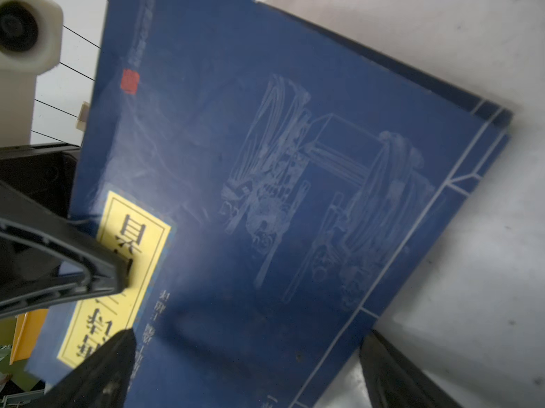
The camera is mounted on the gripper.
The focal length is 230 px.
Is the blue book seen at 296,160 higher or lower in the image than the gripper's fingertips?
higher

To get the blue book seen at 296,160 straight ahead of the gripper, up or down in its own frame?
up

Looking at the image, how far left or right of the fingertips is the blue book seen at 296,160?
1.7 centimeters to the right

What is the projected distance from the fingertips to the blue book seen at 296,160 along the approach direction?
1.8 centimeters

